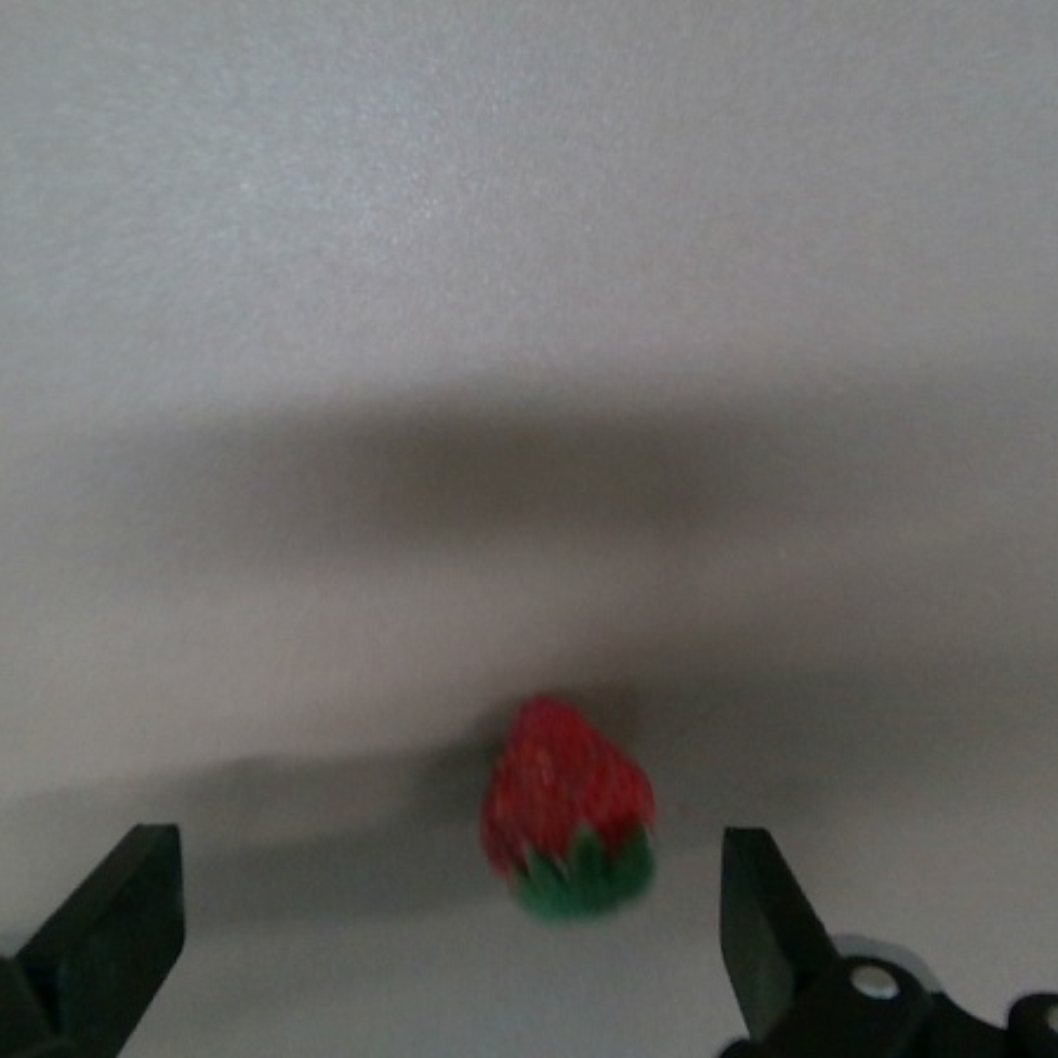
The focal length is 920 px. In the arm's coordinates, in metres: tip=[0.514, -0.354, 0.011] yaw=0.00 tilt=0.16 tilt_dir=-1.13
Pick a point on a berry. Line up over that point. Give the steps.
Berry: pixel (566, 809)
Going straight down, the gripper lands at: (453, 796)
Gap right in the image ≈ 0.020 m
Gap up in the image ≈ 0.008 m
Image right, in the arm's axes = (cos(yaw), sin(yaw)) = (cos(0.00), sin(0.00)) = (1.000, 0.000)
Image up, in the arm's axes = (-sin(yaw), cos(yaw)) = (0.000, 1.000)
Move = gap right × image right + gap up × image up = 0.020 × (1.000, 0.000) + 0.008 × (0.000, 1.000) = (0.020, 0.008) m
New position = tip + move = (0.514, -0.354) + (0.020, 0.008) = (0.534, -0.346) m
Length of the move = √(0.020² + 0.008²) = 0.022 m
Lined up before the move (within 0.02 m)? 0.022 ≥ 0.02, so no
